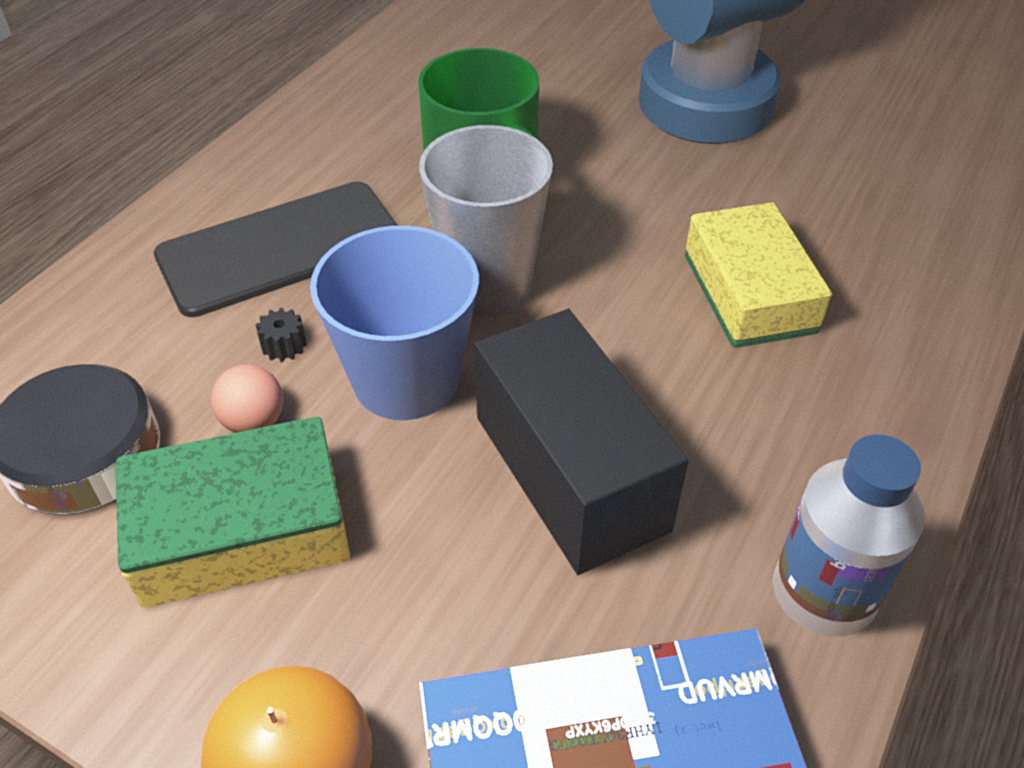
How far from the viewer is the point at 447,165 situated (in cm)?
61.8

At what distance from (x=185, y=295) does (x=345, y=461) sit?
0.17 metres

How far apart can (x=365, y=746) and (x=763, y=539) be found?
237 mm

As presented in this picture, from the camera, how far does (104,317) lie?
64.4 cm

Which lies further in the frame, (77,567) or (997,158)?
(997,158)

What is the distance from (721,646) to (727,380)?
189 mm

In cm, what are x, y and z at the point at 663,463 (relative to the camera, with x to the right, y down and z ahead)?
(7.3, 3.8, 48.8)

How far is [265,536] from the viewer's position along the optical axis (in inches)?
19.30

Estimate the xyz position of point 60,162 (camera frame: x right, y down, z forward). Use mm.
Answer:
(-795, -390, 1777)

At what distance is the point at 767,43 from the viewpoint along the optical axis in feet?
2.84

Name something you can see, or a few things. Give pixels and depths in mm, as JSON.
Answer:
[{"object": "ball", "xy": [246, 398], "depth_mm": 554}]

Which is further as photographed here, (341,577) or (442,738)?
(341,577)

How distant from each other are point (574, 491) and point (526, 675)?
0.287ft

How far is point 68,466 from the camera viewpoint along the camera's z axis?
1.716ft

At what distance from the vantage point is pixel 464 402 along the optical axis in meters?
0.60

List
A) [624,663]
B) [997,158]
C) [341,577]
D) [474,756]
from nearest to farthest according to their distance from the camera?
[474,756]
[624,663]
[341,577]
[997,158]

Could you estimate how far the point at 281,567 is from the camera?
0.51 metres

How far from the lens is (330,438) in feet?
1.90
